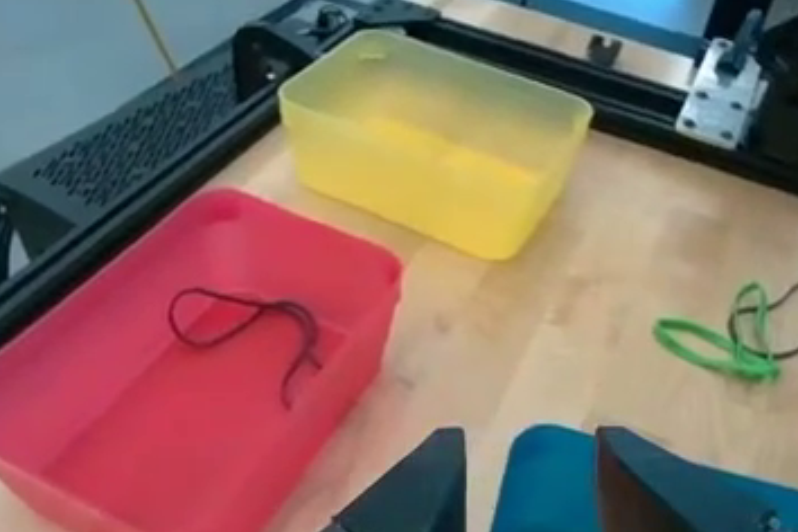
The separation between the fingertips and the red basket @ (x=134, y=429) measures 12.3 in.
